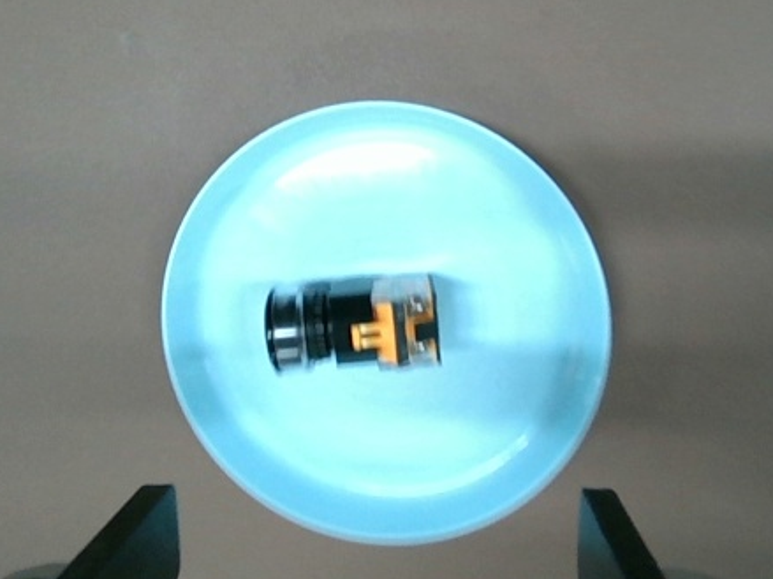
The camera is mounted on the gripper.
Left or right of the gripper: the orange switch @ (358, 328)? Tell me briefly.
The orange switch @ (358, 328)? left.

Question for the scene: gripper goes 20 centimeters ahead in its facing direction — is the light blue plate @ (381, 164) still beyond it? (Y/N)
N

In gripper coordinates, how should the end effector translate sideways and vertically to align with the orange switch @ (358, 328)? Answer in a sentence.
Go 1.3 centimeters left and 3.1 centimeters up.

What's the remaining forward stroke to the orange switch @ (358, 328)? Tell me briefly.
Around 9.6 centimeters to go.

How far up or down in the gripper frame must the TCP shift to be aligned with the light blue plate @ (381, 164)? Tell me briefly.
Roughly 9.4 centimeters up.

